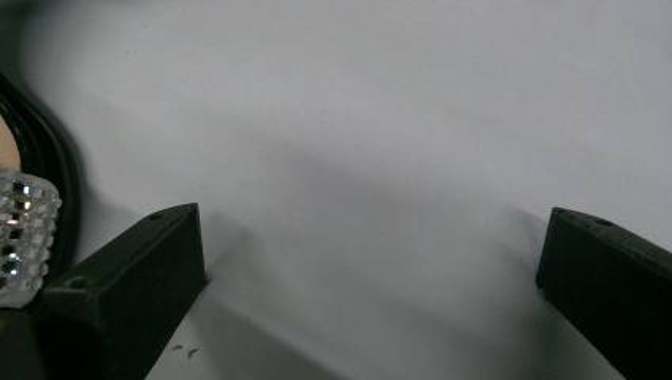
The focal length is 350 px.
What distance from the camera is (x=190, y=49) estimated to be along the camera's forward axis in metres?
0.139

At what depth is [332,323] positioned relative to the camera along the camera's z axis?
0.098 m

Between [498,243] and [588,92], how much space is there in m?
0.076

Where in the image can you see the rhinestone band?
[24,220]

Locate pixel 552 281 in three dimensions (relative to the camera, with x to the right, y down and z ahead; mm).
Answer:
(52, 22, 82)

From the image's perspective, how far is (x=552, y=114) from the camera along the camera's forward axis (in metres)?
0.128

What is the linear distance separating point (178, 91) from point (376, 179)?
82 mm

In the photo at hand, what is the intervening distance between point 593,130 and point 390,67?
7.8 cm

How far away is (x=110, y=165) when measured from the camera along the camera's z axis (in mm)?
116

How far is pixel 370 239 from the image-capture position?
0.352 feet

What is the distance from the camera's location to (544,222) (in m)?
0.112

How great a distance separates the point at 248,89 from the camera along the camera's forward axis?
0.130 m

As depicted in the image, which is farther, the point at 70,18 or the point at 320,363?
the point at 70,18

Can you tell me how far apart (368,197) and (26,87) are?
13.5 cm

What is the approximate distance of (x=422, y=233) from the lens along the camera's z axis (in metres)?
0.108

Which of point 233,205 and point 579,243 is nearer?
point 579,243

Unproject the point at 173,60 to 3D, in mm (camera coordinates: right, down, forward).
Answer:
(-64, -51, 136)

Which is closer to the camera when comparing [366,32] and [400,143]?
[400,143]
